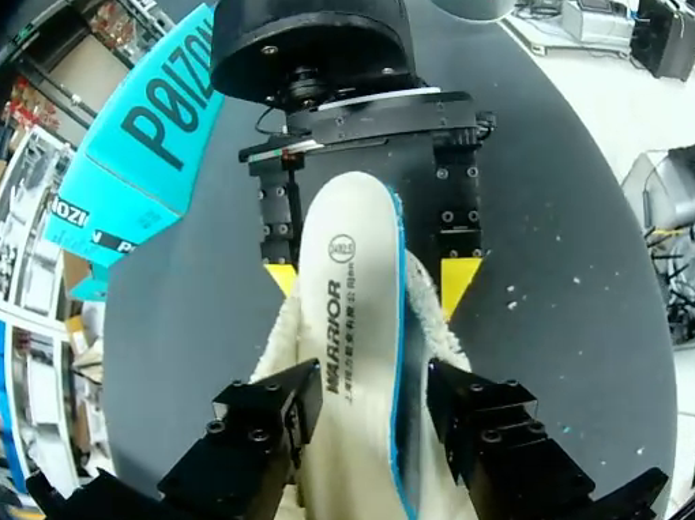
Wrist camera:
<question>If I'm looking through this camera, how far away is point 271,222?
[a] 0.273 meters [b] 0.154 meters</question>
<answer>b</answer>
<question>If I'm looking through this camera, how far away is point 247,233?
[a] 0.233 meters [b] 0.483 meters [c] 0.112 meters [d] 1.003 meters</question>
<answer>a</answer>
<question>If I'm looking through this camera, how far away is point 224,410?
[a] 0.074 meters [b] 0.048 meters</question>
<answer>a</answer>
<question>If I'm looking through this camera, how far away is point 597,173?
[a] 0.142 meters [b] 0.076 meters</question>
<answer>a</answer>
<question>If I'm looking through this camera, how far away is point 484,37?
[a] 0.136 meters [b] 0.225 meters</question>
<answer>b</answer>
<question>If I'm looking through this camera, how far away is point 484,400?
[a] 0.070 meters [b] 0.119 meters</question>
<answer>a</answer>
